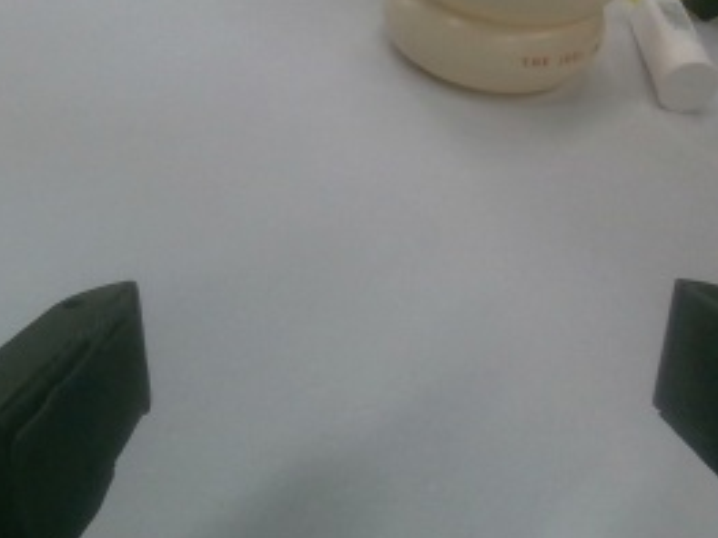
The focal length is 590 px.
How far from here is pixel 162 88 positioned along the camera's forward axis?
245 millimetres

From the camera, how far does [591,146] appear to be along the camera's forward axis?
0.251 metres

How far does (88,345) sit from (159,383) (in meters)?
0.090

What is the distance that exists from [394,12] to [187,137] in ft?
0.369

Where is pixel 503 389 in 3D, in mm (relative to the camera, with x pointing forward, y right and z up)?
(168, 41, -34)

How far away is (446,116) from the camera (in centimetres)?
25.4

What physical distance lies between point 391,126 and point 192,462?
15.6 cm

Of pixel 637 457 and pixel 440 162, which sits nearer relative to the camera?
pixel 637 457

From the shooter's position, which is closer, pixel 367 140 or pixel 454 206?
pixel 454 206

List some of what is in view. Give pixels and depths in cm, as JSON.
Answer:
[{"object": "cream cup", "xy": [509, 12], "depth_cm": 23.4}]

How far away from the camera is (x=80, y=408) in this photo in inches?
2.74

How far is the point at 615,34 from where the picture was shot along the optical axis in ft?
1.059

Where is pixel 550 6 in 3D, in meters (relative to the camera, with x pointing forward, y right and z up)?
(0.232, 0.074, 0.102)

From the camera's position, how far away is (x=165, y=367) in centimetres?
16.1

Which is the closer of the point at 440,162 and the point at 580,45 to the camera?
the point at 440,162

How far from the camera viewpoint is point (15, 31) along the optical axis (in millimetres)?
264

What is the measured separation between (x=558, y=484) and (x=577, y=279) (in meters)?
0.073

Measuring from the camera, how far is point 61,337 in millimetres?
71
